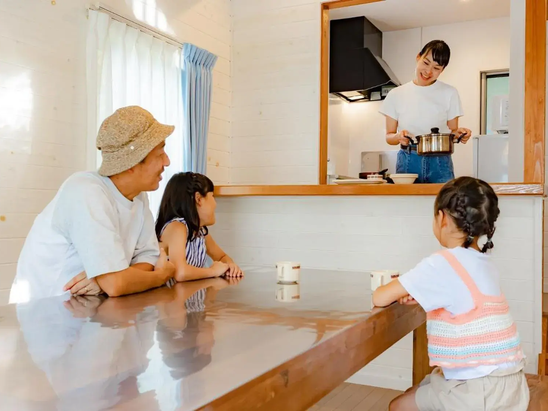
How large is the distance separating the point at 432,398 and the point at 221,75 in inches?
139

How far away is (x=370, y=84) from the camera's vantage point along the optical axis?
5712mm

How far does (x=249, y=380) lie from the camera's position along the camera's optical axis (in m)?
0.75

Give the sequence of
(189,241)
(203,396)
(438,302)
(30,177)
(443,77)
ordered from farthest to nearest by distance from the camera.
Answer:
1. (443,77)
2. (30,177)
3. (189,241)
4. (438,302)
5. (203,396)

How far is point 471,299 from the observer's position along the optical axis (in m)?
1.54

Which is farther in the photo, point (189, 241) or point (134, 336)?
point (189, 241)

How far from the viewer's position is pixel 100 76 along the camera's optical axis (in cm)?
323

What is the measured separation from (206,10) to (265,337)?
3.83 meters

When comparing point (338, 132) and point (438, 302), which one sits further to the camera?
point (338, 132)

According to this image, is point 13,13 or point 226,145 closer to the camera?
point 13,13

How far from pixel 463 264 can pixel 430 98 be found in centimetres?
285

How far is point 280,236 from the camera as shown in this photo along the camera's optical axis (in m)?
3.45

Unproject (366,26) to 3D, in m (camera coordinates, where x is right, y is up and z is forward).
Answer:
(0.97, 1.87, 5.87)

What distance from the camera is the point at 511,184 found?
2.65 meters

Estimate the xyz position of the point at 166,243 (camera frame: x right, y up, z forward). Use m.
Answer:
(-0.41, -0.14, 2.13)

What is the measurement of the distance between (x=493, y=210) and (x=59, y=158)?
2279 mm

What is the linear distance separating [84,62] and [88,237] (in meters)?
1.91

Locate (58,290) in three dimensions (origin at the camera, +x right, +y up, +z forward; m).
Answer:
(-0.66, -0.26, 1.72)

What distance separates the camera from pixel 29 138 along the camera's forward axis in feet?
9.32

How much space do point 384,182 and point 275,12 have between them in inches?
85.0

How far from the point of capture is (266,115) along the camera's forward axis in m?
4.67

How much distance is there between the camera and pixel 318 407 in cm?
284

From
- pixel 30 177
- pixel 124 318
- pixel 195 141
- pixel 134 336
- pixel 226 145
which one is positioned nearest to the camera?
pixel 134 336
